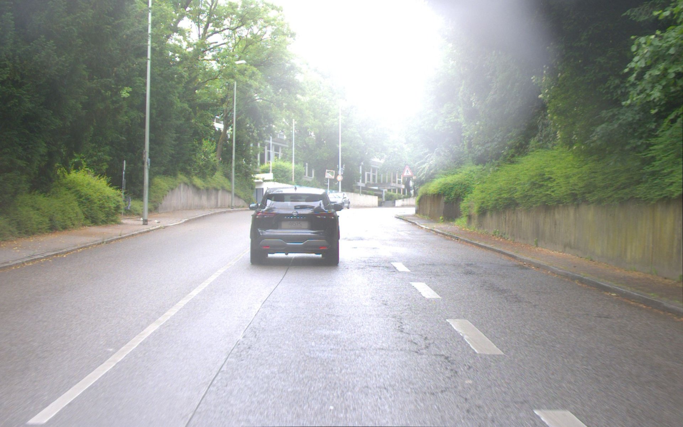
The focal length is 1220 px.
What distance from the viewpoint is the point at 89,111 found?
3818 centimetres

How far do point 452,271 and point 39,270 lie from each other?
773 centimetres

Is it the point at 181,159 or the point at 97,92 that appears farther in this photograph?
the point at 181,159

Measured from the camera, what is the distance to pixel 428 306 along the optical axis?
52.5 ft

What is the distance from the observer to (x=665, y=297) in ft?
57.0

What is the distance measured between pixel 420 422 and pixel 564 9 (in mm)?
16652

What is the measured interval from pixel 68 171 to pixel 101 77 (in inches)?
131

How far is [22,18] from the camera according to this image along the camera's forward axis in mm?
28276

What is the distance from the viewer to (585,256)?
87.7ft

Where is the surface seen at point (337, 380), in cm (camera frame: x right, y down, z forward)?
(-1, 138, 993)

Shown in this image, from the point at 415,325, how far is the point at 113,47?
79.1ft

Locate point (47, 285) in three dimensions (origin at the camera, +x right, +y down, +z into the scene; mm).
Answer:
(-4641, 1204, 19368)

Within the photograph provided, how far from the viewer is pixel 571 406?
8.89 meters

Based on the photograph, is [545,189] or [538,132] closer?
[545,189]

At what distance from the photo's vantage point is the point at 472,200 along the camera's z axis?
164 ft

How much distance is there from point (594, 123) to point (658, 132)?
4.32m

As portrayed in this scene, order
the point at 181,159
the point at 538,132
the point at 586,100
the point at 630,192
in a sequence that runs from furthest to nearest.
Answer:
the point at 181,159 > the point at 538,132 > the point at 586,100 > the point at 630,192

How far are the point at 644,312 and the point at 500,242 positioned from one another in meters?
19.2

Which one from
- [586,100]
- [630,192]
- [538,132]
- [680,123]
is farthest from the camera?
[538,132]

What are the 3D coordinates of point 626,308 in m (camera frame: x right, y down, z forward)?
(3.87, 1.33, 16.44)

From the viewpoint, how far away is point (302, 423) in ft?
26.4

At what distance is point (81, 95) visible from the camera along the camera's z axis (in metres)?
35.0

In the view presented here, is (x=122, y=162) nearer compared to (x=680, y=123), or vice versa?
(x=680, y=123)
